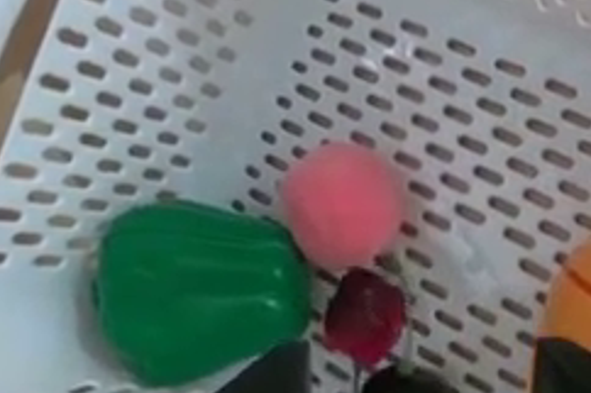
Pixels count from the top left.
To fit around the pink ball at pixel (338, 186), the fingers should spread 30 millimetres.
The pink ball at pixel (338, 186) lies at roughly 197 millimetres from the camera.
